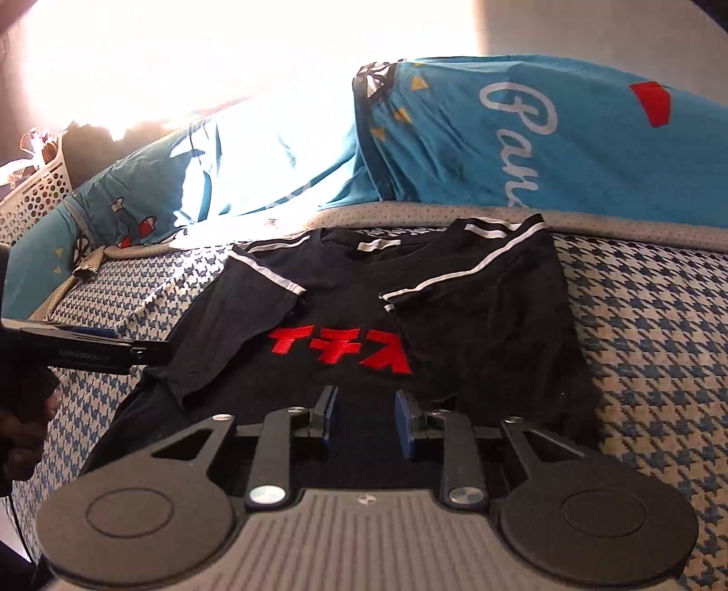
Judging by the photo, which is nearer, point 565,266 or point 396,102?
point 565,266

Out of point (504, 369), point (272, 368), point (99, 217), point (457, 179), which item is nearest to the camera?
point (504, 369)

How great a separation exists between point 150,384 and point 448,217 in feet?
1.121

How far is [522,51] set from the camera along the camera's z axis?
0.925 feet

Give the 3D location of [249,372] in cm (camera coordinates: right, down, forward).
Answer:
(-9.4, 4.5, 26.0)

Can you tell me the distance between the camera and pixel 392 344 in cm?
24.4

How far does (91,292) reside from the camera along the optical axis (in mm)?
461

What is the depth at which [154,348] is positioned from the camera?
20.7 cm

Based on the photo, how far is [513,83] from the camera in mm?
267

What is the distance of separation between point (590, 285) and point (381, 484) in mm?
229

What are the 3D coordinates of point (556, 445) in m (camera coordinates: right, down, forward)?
(0.048, 0.033, 0.071)

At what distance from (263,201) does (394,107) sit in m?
0.213

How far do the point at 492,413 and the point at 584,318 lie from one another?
113 mm

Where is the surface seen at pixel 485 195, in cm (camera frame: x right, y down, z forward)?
(13.0, -13.1, 33.8)

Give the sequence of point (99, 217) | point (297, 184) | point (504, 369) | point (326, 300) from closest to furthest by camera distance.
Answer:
point (504, 369) < point (326, 300) < point (297, 184) < point (99, 217)

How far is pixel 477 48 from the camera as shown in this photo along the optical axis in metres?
0.300

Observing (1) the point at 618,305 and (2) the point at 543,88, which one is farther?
(2) the point at 543,88

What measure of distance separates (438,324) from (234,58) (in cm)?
49.6

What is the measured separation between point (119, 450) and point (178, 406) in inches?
2.99

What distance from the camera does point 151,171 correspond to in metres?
0.460

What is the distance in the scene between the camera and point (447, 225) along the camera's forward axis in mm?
338

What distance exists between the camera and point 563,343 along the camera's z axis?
0.199 m

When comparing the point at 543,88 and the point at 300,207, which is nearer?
the point at 543,88
